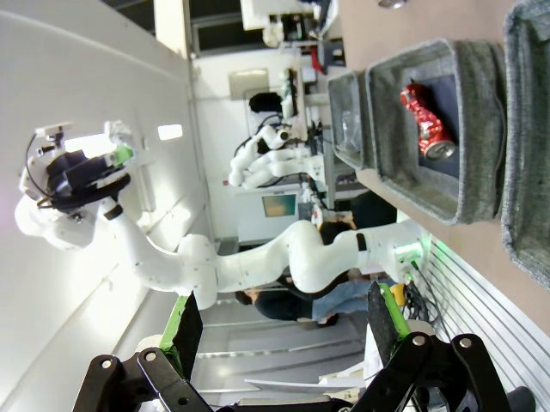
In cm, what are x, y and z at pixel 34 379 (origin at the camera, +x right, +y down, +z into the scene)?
(-142.0, 99.0, 128.8)

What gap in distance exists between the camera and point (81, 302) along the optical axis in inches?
76.92

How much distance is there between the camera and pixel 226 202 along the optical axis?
577.6 cm

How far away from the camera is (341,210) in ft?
7.386

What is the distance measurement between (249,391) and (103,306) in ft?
6.298

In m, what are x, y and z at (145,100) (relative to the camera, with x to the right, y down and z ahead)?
(-1.544, -1.387, 3.452)

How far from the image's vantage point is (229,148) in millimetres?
5581

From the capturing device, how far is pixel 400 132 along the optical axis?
0.548 meters

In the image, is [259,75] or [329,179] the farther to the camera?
[259,75]

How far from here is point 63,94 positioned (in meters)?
1.904

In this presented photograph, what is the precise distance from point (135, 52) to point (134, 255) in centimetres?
345.0

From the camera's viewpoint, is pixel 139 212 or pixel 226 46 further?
pixel 226 46

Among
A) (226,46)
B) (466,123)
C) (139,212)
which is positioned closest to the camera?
(466,123)

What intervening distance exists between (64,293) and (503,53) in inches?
94.53

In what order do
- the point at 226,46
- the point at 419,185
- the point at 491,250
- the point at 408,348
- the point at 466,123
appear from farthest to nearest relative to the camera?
1. the point at 226,46
2. the point at 419,185
3. the point at 491,250
4. the point at 466,123
5. the point at 408,348

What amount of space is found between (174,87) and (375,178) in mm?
4588

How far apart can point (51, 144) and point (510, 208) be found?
0.632m

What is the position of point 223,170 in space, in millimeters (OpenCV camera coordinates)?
(-901, -807, 5666)

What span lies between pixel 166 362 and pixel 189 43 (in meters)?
6.080

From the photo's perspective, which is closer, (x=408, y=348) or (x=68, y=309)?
(x=408, y=348)

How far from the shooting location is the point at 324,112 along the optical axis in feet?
9.172

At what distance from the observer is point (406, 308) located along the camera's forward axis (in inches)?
36.41

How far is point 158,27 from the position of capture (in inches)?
181.29
